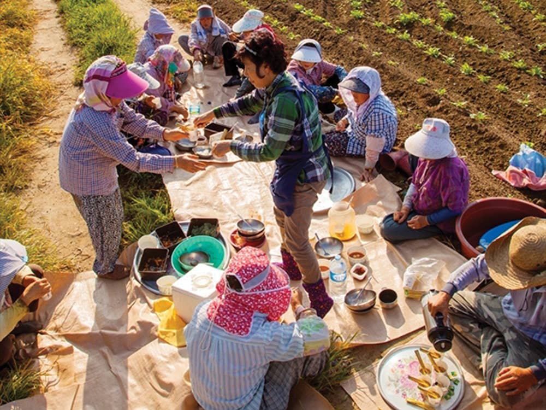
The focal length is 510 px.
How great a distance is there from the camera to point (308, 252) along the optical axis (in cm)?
354

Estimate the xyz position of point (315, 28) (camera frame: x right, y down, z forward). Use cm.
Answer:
(71, -292, 846)

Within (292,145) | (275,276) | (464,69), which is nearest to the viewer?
(275,276)

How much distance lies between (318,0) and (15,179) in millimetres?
6302

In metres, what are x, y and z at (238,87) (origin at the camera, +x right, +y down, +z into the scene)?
(-0.48, -1.62, 7.04)

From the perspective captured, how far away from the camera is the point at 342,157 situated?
551 cm

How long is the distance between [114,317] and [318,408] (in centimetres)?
176

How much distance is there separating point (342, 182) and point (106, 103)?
8.21 feet

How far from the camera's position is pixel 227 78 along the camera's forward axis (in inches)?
285

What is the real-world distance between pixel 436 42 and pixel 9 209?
6.11 metres

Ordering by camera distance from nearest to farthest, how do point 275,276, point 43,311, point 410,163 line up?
point 275,276 < point 43,311 < point 410,163

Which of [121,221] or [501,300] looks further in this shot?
[121,221]

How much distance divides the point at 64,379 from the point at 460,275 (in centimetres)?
274

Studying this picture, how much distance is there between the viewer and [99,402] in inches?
131

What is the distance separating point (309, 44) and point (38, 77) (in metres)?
4.14

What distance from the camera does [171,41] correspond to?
8617 millimetres

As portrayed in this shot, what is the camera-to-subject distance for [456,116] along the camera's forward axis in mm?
5957

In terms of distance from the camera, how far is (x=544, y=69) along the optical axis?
661 centimetres

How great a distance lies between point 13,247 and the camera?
349 cm

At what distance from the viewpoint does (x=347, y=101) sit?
528cm

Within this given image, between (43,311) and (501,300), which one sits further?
(43,311)

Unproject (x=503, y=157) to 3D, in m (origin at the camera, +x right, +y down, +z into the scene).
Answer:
(2.42, -0.50, 5.36)

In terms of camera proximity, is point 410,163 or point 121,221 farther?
point 410,163
